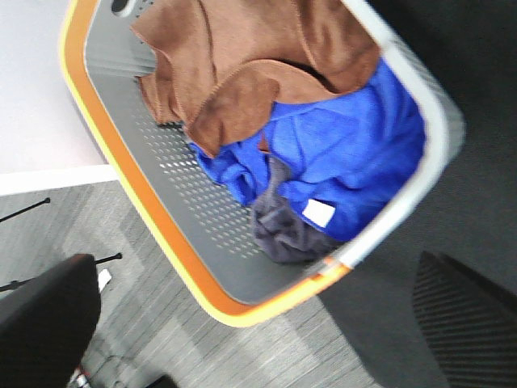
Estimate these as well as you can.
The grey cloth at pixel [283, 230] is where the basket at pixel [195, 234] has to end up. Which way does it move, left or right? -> right
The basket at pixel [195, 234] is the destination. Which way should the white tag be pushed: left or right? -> left
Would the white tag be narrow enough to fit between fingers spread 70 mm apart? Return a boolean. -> True
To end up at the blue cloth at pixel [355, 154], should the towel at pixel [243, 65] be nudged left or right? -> right
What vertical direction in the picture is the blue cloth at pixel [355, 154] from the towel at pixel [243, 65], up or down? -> down
